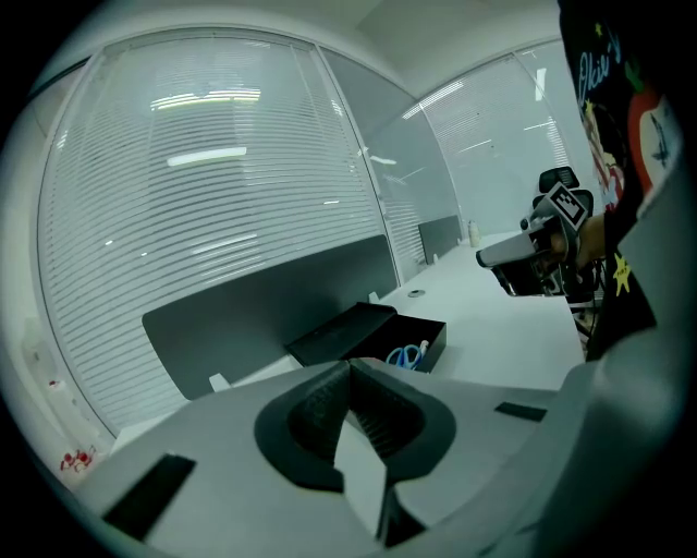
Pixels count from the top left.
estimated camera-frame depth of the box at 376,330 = 322 mm
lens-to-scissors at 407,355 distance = 293 mm
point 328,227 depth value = 529 mm
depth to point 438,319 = 386 mm
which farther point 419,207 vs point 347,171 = point 419,207
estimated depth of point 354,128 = 602 mm
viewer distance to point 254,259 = 395 mm
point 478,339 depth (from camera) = 267 mm
